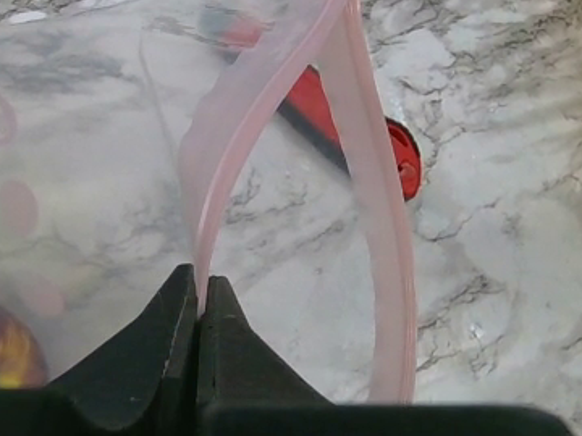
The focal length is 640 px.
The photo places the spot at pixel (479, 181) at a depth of 40.0 cm.
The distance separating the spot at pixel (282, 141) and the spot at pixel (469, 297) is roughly 14.6 cm.
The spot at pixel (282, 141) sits 37.3 cm from the camera.
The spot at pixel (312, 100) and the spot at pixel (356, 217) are 7.3 cm apart.
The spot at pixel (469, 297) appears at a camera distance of 39.1 cm.
